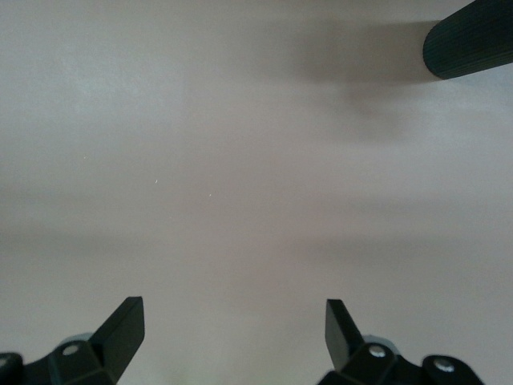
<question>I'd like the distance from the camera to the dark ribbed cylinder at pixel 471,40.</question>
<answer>about 396 millimeters</answer>
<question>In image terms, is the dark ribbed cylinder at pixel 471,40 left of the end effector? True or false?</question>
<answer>false</answer>
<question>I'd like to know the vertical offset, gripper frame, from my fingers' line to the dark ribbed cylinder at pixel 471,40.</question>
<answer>229 millimeters up</answer>
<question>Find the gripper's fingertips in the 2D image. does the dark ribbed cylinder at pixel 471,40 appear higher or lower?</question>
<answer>higher</answer>
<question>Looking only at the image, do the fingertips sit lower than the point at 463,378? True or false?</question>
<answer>false</answer>
